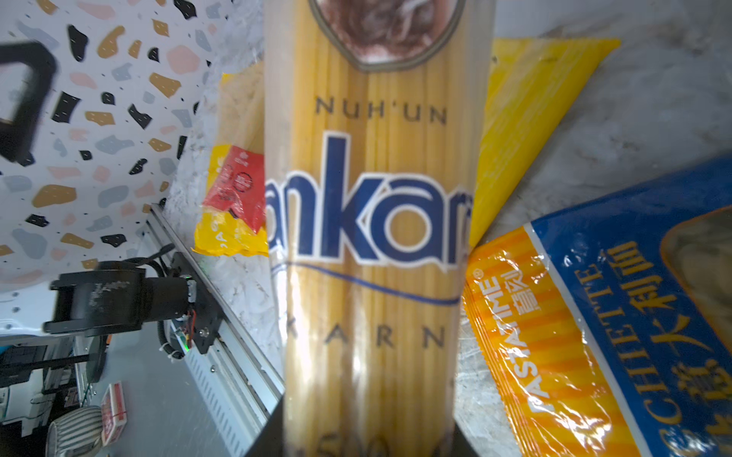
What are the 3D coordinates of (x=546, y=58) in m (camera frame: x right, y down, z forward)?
(0.126, -0.107, 0.174)

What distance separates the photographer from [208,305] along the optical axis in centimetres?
39.5

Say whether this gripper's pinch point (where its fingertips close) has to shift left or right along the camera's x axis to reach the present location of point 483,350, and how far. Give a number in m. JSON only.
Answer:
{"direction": "right", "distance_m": 0.089}

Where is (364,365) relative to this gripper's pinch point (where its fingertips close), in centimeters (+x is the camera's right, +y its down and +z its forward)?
(0.2, -2.4, -4.1)

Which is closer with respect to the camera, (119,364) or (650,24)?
(650,24)

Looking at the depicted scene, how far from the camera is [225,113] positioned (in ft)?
1.241

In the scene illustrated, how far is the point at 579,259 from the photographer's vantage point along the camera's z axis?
15.4 centimetres

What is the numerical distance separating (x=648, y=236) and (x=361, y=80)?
0.174 metres

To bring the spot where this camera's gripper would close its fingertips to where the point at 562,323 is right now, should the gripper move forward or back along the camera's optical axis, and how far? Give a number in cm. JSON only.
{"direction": "forward", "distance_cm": 6.1}

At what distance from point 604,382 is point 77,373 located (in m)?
1.163

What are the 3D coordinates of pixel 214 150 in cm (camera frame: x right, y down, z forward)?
(-21.1, -10.4, 37.0)

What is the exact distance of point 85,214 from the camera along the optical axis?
0.544 metres

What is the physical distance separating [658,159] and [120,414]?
85.4 centimetres

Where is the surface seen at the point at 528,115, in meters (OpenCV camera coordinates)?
(0.115, -0.072, 0.176)

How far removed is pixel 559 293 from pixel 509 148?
0.094 meters

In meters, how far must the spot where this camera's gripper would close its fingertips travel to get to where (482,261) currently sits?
0.139

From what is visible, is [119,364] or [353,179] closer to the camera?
[353,179]

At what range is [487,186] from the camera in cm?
18.3

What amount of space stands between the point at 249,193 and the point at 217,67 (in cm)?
39.4

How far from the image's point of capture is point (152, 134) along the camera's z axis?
1.879 feet

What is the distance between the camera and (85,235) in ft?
1.825

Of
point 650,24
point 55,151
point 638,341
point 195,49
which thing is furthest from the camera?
point 195,49

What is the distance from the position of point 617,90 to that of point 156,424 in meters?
0.719

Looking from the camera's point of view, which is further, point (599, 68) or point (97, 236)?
point (97, 236)

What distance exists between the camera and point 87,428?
524 mm

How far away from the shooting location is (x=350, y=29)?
0.171 ft

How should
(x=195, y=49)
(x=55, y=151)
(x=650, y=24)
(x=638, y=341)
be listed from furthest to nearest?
(x=195, y=49), (x=55, y=151), (x=650, y=24), (x=638, y=341)
